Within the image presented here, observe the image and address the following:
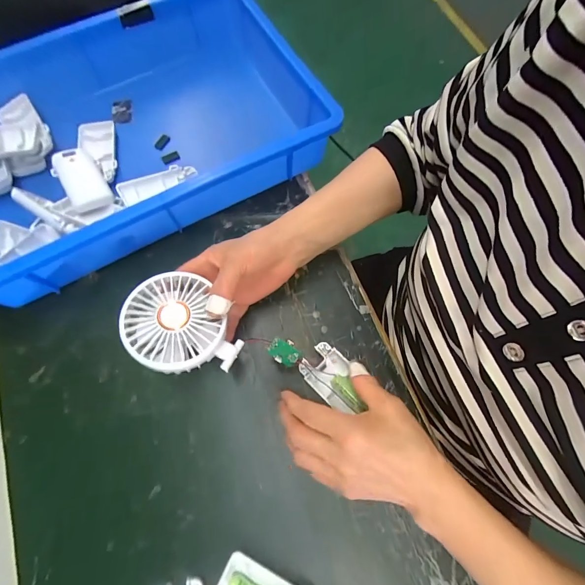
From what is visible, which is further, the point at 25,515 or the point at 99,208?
the point at 99,208

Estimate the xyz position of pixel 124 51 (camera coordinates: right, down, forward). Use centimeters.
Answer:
(-22.5, -32.2, 43.4)

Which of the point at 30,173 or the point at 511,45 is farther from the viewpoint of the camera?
the point at 30,173

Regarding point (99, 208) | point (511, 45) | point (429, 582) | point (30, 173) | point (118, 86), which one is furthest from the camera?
point (118, 86)

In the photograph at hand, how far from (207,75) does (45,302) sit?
1.309 ft

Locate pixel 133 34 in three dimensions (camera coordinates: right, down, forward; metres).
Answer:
(-0.209, -0.339, 0.425)

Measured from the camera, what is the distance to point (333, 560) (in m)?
0.290

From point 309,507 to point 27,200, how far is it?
1.380 ft

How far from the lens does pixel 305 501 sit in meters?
0.305

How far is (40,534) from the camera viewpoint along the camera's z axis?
0.295 m

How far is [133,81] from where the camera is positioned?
0.468 m

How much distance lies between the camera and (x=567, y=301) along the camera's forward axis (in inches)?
7.12

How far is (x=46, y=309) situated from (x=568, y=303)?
465mm

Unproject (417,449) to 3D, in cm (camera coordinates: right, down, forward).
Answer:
(9.3, 11.7, 24.1)

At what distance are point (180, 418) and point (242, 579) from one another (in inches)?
5.74

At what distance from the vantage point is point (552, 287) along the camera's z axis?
0.605 ft

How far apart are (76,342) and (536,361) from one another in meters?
0.414

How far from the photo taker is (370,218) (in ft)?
1.145

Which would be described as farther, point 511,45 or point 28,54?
point 28,54

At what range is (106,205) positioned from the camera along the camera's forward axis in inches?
14.79

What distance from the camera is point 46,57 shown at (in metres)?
0.406

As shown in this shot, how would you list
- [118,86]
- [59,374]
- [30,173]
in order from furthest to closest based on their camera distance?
[118,86] > [30,173] > [59,374]

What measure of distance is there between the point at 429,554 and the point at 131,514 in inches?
10.80
